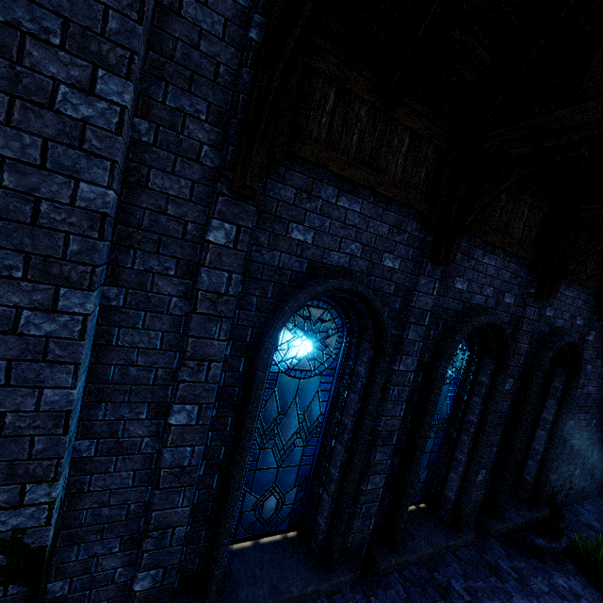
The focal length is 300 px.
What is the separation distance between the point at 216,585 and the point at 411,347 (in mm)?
3860

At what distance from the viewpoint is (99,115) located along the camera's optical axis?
2115 mm

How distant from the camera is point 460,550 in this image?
6.12m

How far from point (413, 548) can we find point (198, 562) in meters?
3.61

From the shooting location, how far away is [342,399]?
15.1 ft

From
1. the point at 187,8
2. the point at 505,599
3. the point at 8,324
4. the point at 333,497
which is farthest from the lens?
the point at 505,599

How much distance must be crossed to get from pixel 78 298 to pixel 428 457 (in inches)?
252

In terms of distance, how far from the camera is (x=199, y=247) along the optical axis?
3.03 metres

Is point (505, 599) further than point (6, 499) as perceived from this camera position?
Yes

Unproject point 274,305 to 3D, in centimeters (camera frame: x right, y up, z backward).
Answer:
(-31, -5, -351)

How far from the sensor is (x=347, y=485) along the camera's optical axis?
4281 millimetres

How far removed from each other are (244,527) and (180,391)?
104 inches

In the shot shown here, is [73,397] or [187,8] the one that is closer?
[73,397]

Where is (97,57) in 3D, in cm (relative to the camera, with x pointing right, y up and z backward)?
(-139, 167, -206)

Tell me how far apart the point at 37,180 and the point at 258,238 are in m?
1.82

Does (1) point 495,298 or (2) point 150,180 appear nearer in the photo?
(2) point 150,180

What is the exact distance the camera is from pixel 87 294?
7.44 feet

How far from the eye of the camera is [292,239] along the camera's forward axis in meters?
3.46

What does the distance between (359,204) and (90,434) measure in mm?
3814

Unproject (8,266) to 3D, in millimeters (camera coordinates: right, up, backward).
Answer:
(-1987, 239, -2041)

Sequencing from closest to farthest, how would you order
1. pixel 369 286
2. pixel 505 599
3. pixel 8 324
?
pixel 8 324 < pixel 369 286 < pixel 505 599

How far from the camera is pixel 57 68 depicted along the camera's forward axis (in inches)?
77.9

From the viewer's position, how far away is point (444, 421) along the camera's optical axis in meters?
6.01
